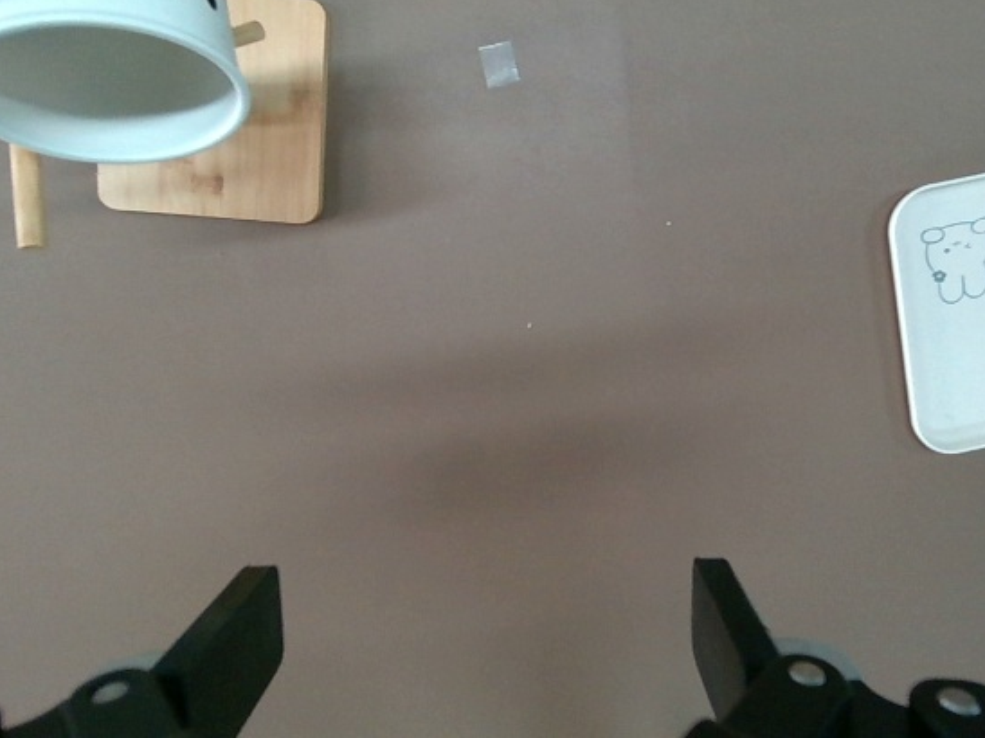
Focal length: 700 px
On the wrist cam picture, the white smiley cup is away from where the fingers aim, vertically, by 15.8 centimetres up.
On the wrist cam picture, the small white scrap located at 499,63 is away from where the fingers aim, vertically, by 21.7 centimetres up.
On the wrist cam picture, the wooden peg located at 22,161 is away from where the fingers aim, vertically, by 11.5 centimetres up.
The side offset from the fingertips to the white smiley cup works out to 17.1 centimetres to the left.
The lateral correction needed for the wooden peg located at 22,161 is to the left.
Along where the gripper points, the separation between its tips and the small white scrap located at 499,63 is 37.6 centimetres.
